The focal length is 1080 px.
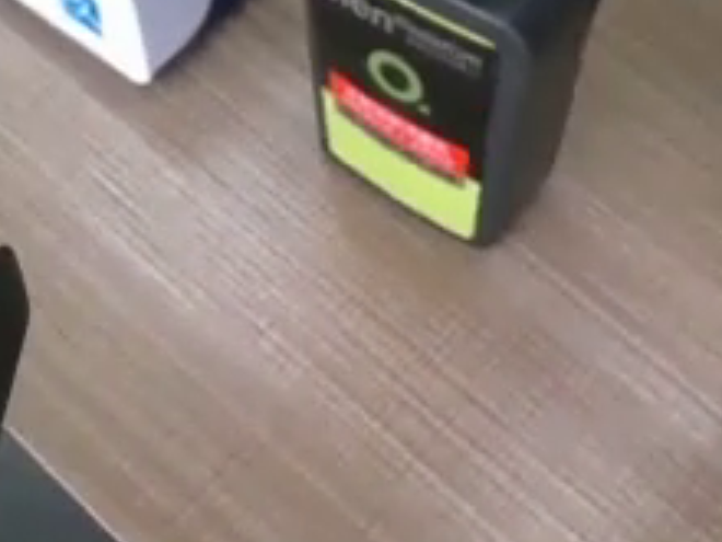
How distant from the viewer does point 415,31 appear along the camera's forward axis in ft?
0.788

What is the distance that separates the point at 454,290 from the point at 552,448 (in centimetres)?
5.1

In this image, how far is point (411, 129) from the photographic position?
27.1 cm

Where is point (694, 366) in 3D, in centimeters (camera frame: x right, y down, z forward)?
(9.0, 2.6, 28.9)

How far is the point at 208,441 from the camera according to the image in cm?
28.2

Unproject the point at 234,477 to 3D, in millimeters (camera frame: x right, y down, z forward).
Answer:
(-33, 54, 278)

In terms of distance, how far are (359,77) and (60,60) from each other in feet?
0.362

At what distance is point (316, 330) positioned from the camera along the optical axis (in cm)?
29.4

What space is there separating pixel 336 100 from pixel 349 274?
0.160ft

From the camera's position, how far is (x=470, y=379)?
0.947 ft

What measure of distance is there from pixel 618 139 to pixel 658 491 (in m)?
0.103

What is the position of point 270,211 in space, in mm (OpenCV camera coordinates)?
(-26, -17, 309)

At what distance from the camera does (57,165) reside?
31.5cm

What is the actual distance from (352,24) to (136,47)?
8.6 centimetres

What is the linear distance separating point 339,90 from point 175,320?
7.7 cm

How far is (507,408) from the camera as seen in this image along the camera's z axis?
0.285 meters

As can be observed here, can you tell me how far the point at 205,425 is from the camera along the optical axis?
0.932ft

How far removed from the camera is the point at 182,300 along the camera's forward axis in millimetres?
298
